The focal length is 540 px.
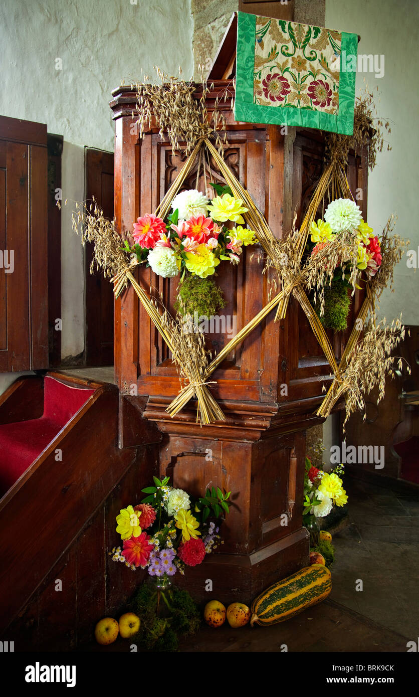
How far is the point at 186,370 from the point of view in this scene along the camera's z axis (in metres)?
2.53

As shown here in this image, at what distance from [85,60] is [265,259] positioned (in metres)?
2.23

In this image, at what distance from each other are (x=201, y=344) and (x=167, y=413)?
1.35ft

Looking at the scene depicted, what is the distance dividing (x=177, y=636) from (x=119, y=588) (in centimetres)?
37

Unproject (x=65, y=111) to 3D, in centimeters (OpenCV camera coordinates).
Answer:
(-96, -159, 361)

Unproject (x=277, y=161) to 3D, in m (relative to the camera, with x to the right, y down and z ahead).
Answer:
(0.31, -0.86, 2.48)

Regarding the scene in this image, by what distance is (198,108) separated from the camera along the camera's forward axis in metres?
2.53

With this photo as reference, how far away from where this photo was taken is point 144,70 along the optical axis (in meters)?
3.98

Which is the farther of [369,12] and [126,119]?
[369,12]

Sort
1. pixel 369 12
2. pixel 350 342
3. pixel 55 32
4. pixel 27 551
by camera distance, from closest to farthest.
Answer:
pixel 27 551 → pixel 350 342 → pixel 55 32 → pixel 369 12

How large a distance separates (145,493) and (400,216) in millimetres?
4583

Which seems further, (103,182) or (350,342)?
(103,182)

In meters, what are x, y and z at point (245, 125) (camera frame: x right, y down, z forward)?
(0.17, -1.04, 2.50)

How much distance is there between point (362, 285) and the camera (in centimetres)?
300

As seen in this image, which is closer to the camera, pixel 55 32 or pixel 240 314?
pixel 240 314

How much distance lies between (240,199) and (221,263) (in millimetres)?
318

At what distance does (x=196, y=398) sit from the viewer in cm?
263

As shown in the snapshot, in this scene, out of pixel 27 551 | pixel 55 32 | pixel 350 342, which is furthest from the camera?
pixel 55 32

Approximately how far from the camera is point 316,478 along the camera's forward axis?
11.4 feet

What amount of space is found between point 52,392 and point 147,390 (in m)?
0.79

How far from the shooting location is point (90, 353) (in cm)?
384

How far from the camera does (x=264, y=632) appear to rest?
268 cm

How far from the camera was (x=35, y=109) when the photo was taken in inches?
136
